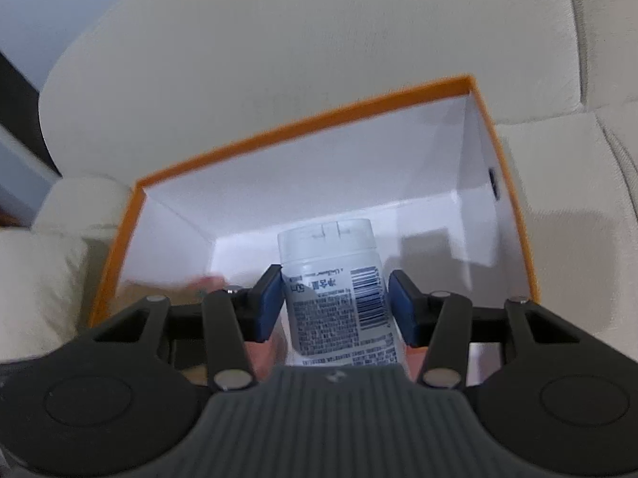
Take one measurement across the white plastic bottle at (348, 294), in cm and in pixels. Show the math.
Real size ≈ 3.7 cm
Edge pixels: (286, 301), (384, 290)
Size in the image = √((384 - 286)² + (301 - 290)²) = 99 px
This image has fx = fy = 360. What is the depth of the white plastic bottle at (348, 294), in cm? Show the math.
Distance = focal length · real size / size in the image = 360 · 3.7 / 99 = 13.5 cm
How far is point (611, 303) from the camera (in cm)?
21.6
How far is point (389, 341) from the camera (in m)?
0.123
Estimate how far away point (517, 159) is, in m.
0.331
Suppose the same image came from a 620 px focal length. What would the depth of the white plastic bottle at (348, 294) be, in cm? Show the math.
Distance = focal length · real size / size in the image = 620 · 3.7 / 99 = 23.2 cm
